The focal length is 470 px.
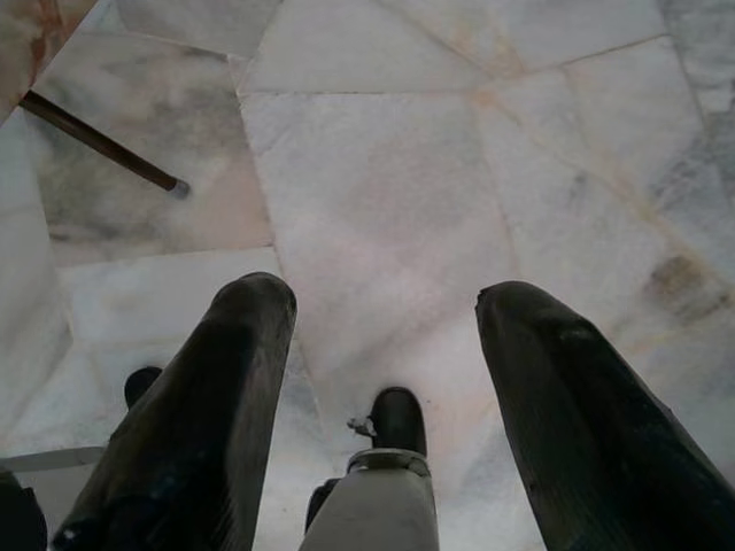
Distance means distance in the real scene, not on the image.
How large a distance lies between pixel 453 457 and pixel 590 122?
0.510 meters

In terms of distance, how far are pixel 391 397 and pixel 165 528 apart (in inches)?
22.25

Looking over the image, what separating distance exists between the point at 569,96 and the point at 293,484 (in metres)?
0.672

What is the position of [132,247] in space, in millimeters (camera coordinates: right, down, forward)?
(-338, -32, 660)

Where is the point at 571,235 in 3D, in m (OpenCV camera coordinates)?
(0.286, -0.048, 0.652)

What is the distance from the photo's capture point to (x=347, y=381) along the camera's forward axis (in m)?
0.643

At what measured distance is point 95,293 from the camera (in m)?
0.657

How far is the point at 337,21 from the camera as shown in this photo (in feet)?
2.215

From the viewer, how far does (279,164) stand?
666mm

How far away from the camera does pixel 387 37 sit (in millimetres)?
673

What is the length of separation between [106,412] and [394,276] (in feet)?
1.466

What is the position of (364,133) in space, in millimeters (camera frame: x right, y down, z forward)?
(-6, -196, 667)

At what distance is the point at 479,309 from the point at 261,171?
1.979 ft

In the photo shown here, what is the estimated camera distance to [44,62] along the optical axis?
1.342ft

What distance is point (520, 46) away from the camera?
0.668m

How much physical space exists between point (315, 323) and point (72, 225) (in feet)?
1.242

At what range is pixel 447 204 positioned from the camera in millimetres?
658

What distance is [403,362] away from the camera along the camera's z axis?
2.108 feet
